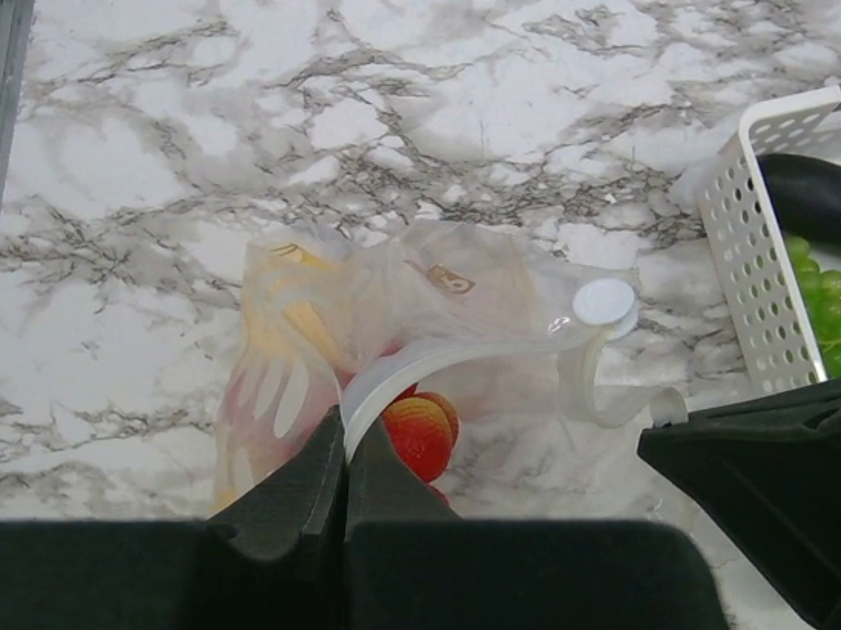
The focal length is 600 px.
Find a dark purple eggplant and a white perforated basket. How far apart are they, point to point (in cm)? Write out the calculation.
Dark purple eggplant: pixel (818, 196), depth ≈ 37.3 cm
White perforated basket: pixel (823, 121), depth ≈ 36.8 cm
Offset in the image plane ≈ 4.5 cm
Depth offset = 37.3 - 36.8 = 0.5 cm
Distance = √(offset in the image plane² + depth offset²) = √(4.5² + 0.5²) = 4.5 cm
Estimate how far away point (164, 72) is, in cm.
47.1
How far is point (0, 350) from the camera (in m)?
0.441
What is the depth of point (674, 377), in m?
0.408
